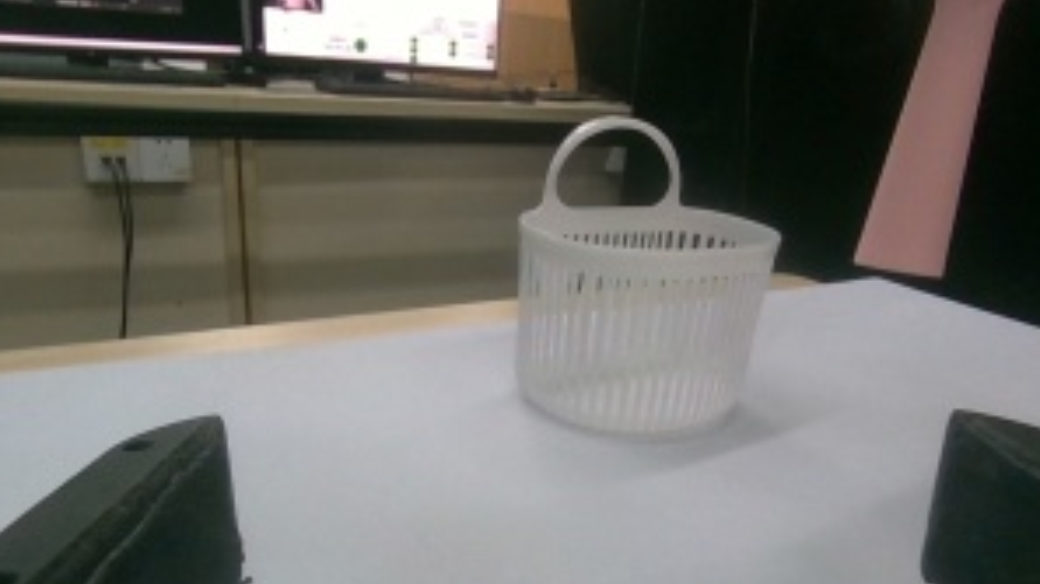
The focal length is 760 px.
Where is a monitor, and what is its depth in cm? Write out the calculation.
Location: (327, 22)
Edge pixels: (250, 27), (498, 27)
Span in the image = 498 - 250 = 248 px
True span ≈ 59.3 cm
Depth = focal length * true span / span in the image = 760 * 59.3 / 248 = 181.7 cm
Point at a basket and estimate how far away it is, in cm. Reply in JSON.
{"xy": [646, 278], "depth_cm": 33.2}
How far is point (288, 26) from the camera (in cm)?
164.9
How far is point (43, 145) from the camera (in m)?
1.22
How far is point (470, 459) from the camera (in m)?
0.34
